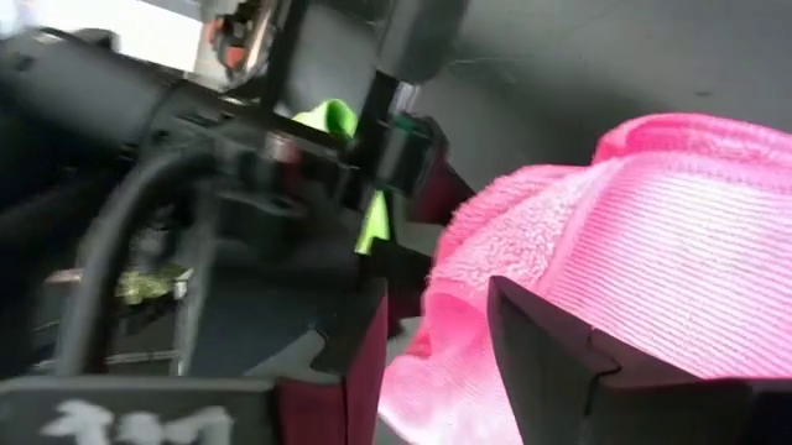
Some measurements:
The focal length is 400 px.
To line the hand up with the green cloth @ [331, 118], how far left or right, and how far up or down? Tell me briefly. Slide 61 mm left and 25 mm up.
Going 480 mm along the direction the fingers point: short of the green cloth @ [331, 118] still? nope
